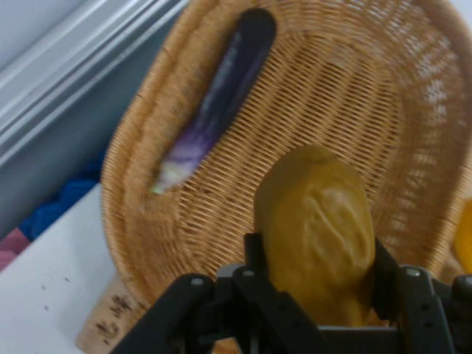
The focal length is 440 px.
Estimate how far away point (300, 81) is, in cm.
43.9
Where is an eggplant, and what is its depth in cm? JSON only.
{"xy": [217, 96], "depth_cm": 41.2}
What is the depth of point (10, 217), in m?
0.59
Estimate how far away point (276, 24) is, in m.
0.43
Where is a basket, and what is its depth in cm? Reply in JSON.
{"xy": [369, 96], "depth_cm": 43.2}
